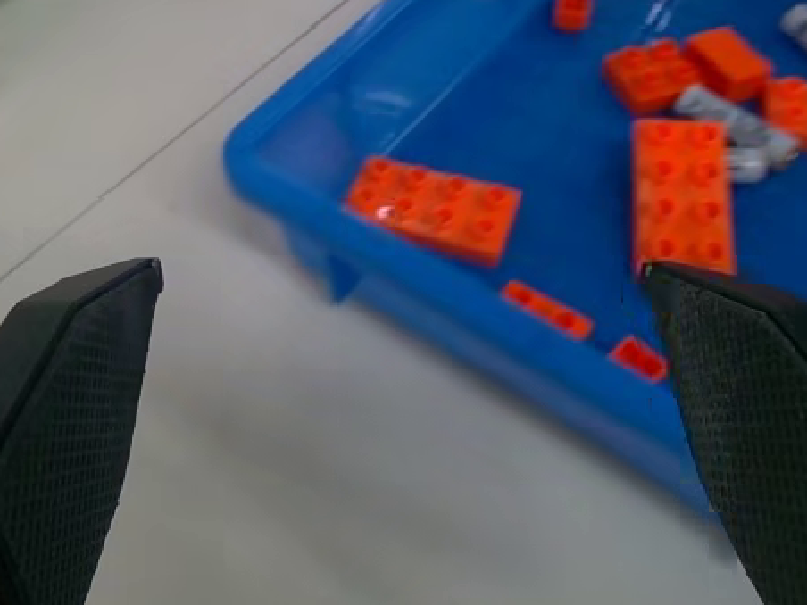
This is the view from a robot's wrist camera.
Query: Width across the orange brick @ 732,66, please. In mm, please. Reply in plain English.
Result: Roughly 35 millimetres.
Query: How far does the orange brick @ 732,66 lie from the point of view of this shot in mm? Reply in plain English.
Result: About 282 millimetres from the camera.
